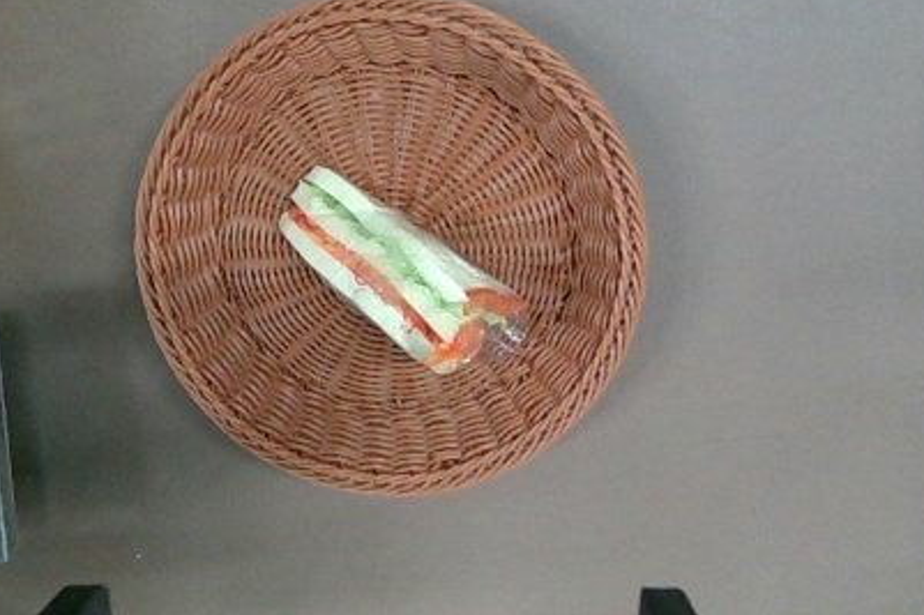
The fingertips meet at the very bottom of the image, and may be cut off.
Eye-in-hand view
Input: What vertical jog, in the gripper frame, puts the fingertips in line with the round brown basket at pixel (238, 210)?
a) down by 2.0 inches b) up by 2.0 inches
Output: b
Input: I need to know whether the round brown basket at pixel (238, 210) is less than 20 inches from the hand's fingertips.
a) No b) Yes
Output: b
